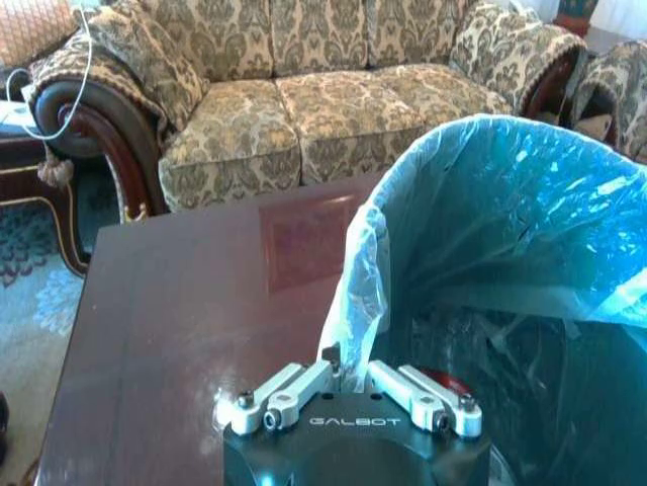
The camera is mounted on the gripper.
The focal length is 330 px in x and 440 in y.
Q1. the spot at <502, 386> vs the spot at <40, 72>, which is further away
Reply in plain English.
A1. My answer is the spot at <40, 72>.

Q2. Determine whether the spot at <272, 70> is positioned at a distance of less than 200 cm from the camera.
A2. yes

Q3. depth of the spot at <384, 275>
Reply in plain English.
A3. It's 19.9 cm away.

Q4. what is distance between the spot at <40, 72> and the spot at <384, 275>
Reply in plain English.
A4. Around 131.9 cm.

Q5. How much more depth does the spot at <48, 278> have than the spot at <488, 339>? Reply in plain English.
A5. The gap is 106.7 cm.

